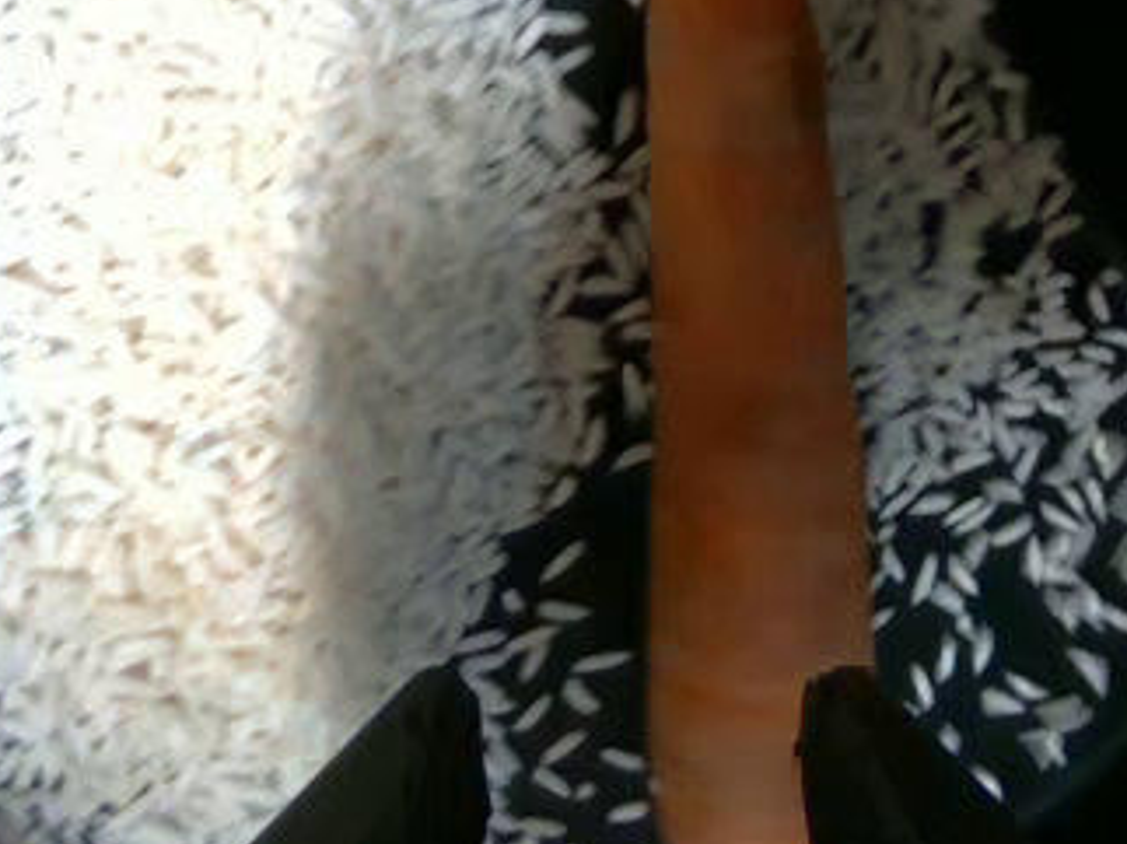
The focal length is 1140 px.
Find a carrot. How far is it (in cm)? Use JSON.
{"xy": [757, 618], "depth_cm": 12.7}
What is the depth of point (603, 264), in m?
0.141
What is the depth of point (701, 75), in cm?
12.7
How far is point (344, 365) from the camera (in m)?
0.135
